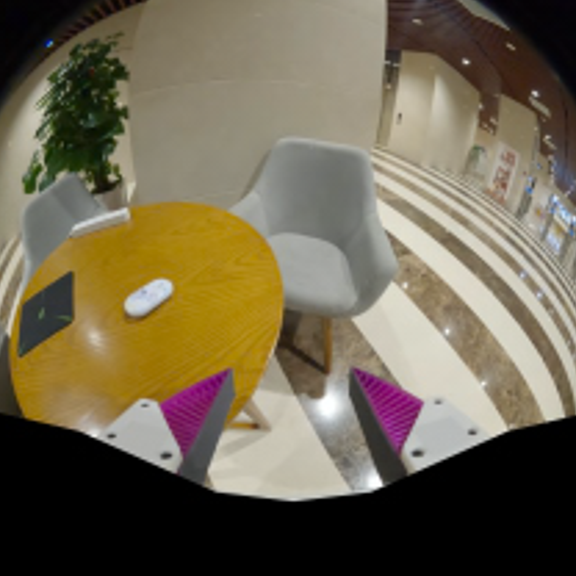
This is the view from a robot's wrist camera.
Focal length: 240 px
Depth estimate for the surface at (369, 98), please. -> 107.3 cm
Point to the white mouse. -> (150, 297)
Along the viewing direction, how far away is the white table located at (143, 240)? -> not in this picture
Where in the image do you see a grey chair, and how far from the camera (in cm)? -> (322, 217), 115.2 cm
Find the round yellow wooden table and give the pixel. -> (178, 328)
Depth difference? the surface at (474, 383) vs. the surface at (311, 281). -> 20.6 cm
